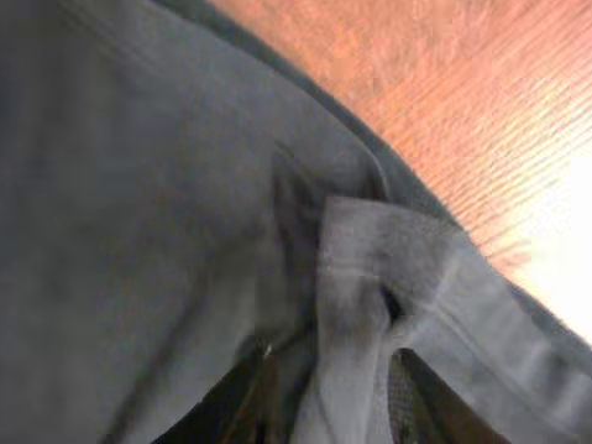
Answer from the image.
- what is distance of the shirt near (124, 184) to the camera
I need it in centimeters.
- Approximately 17.8 cm.
- what is distance of the point at (418, 288) to the camera
I need it in centimeters.
- Approximately 15.1 cm.
- what is distance of the point at (274, 194) to the camera
I need it in centimeters.
- Approximately 16.1 cm.
- what is distance of the point at (518, 371) to the camera
I need it in centimeters.
- Approximately 15.0 cm.
- what is distance of the point at (272, 234) to the camera
I need it in centimeters.
- Approximately 16.5 cm.
